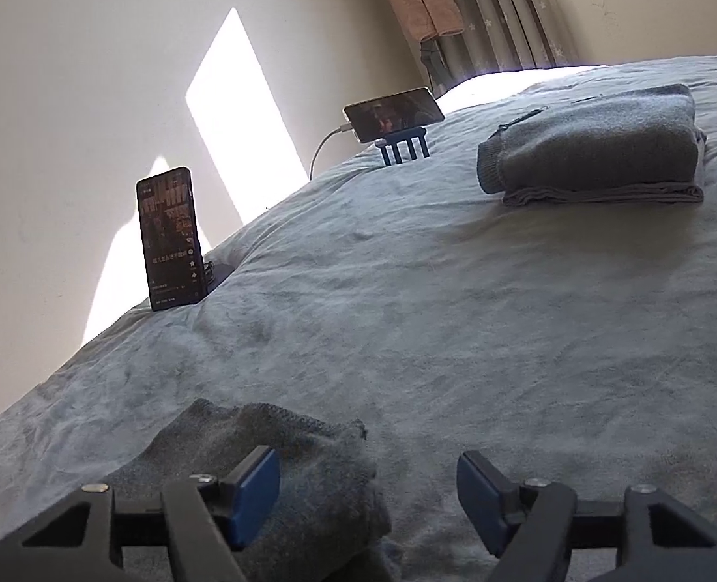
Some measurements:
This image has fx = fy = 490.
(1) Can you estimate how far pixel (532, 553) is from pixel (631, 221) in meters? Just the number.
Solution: 0.320
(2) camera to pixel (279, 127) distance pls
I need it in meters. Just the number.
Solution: 1.686
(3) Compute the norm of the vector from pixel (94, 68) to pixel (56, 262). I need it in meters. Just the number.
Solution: 0.563
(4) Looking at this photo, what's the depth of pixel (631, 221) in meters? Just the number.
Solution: 0.316
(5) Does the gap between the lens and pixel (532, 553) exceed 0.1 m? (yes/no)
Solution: no
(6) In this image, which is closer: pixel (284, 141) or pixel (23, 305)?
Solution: pixel (23, 305)
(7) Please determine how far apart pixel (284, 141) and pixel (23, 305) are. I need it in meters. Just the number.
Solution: 1.073
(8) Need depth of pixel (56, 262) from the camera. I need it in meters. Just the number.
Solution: 1.037
